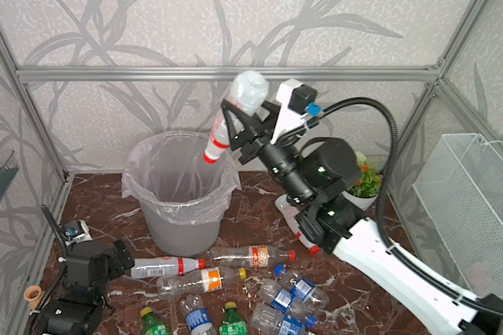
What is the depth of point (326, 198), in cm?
49.3
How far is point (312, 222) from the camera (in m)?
0.512
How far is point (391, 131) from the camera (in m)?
0.506
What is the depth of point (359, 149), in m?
1.204
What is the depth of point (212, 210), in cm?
81.4
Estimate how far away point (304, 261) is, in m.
1.004
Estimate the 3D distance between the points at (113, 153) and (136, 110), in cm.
21.3
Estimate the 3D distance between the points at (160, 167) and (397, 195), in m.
0.853
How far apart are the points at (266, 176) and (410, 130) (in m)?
0.480
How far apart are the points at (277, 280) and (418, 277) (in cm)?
53.0
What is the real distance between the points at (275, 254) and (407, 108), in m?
0.629
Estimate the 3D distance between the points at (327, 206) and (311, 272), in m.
0.508
